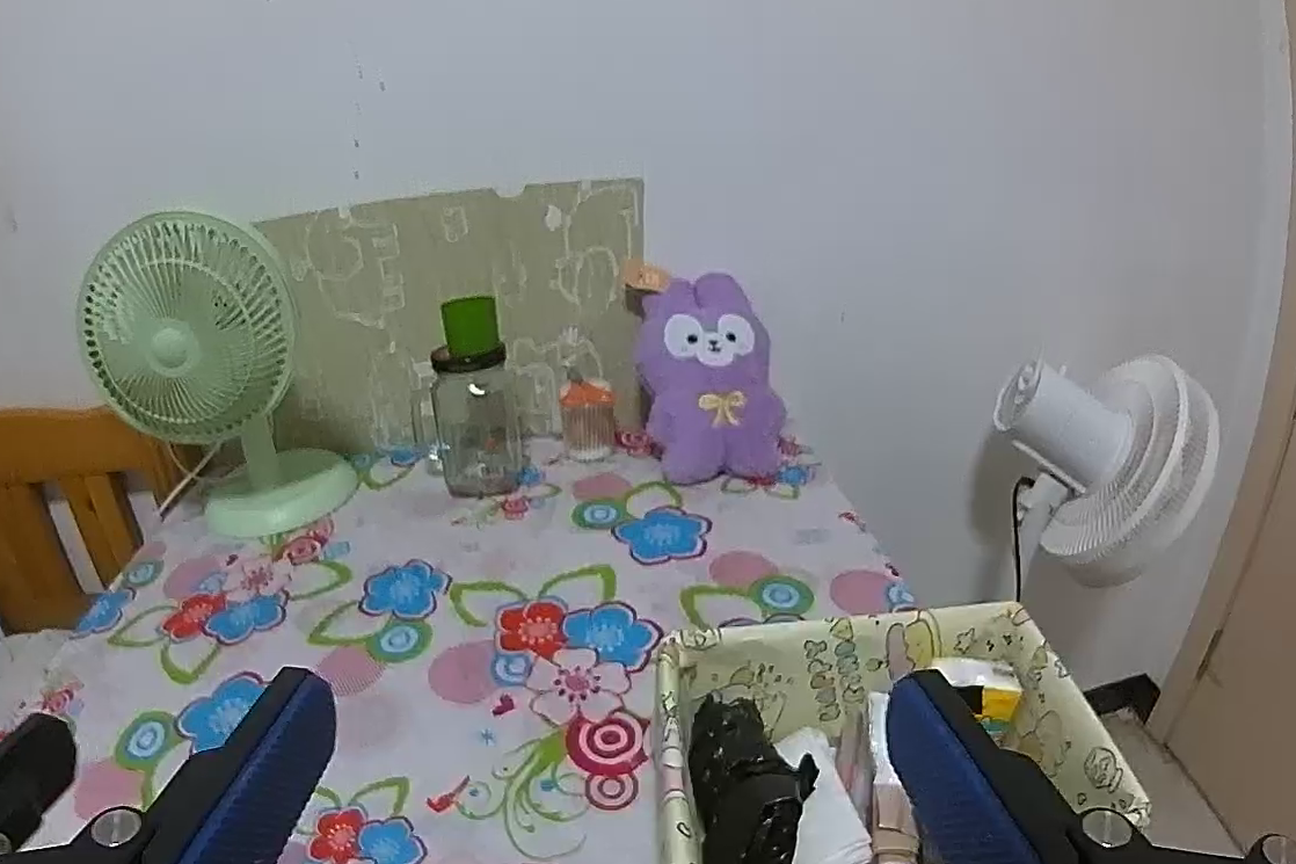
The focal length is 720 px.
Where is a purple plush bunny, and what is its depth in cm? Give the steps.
Location: (701, 356)
Opposite edges: (649, 390), (768, 368)
Size in the image = sqrt((768 - 649)^2 + (390 - 368)^2) = 121 px
Actual size ≈ 12.1 cm
Distance from the camera = focal length * actual size / size in the image = 720 * 12.1 / 121 = 72.0 cm
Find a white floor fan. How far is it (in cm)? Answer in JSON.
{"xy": [1126, 455], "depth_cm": 64.8}
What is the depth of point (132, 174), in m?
0.638
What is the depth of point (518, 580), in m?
0.562
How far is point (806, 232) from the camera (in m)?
0.739
